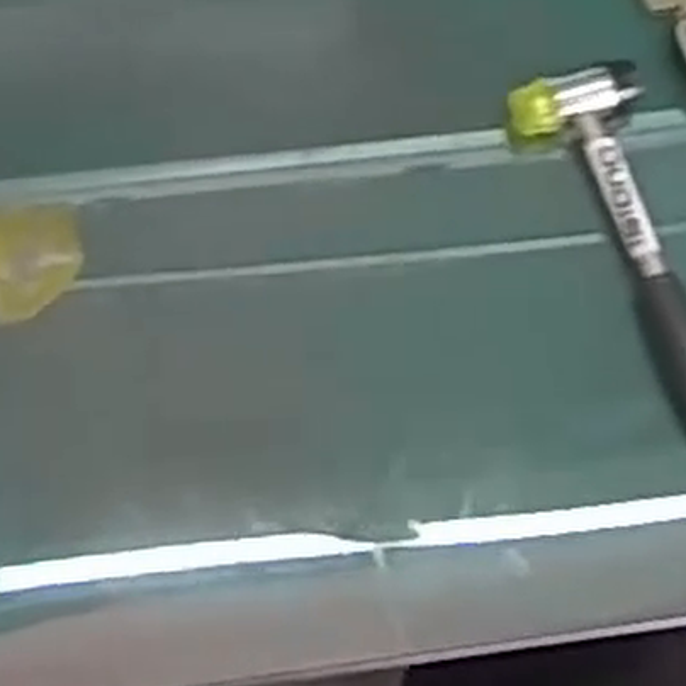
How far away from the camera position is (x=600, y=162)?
623 millimetres

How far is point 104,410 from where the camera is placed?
164.0 cm

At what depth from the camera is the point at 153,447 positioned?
1.663 meters

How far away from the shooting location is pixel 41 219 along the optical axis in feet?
3.659

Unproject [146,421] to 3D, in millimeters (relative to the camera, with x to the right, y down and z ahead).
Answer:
(-244, 97, 1662)

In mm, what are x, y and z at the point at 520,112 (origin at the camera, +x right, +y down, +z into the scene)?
(85, -110, 633)

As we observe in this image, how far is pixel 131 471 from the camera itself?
65.58 inches

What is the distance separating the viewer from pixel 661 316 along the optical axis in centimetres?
60.1

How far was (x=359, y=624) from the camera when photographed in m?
0.852

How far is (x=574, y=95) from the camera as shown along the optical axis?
0.633 m

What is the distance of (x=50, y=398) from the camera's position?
5.280ft

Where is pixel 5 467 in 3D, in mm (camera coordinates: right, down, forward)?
(-403, 148, 1601)
